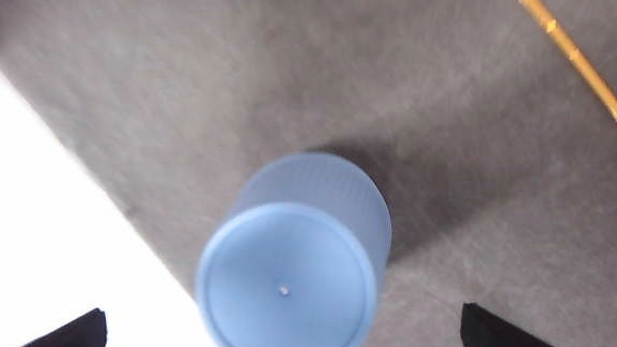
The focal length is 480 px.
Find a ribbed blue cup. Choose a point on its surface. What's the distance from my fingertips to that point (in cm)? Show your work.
Where the fingertips would meet: pixel (287, 321), depth ~ 12.3 cm
Ribbed blue cup: pixel (290, 275), depth ~ 15.0 cm
Forward = object depth - fingertip depth = 15.0 - 12.3 = 2.7 cm
Right of the fingertips ~ 0.1 cm
Down from the fingertips ~ -0.8 cm
Total distance = sqrt(forward**2 + right**2 + down**2) = sqrt(2.7**2 + 0.1**2 + (-0.8)**2) = 2.8 cm
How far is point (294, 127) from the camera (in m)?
0.29
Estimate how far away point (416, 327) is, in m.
0.29
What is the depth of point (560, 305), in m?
0.28
